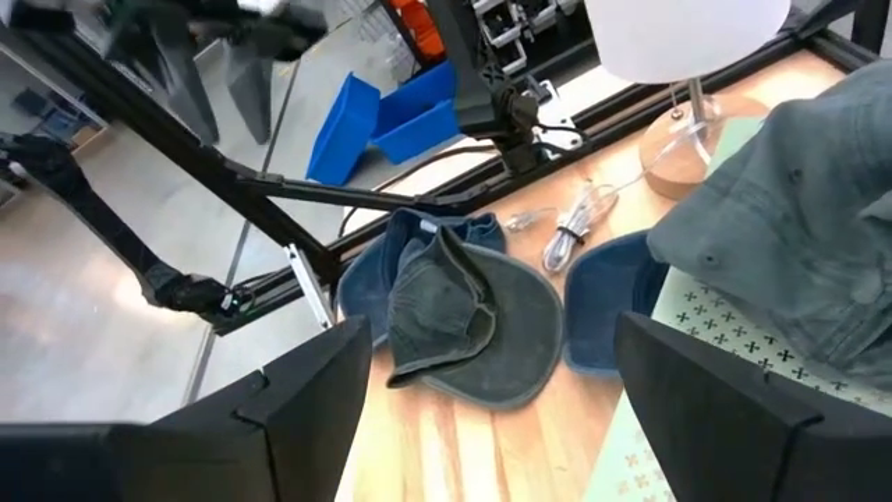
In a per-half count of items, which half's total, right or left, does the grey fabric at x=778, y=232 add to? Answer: right
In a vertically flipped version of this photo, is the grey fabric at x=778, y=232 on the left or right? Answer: right
